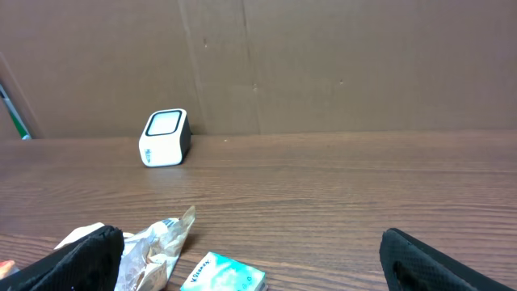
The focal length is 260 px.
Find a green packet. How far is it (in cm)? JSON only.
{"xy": [220, 274], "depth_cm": 26.5}
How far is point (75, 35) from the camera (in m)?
0.672
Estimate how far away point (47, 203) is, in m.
0.484
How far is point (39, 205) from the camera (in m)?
0.479
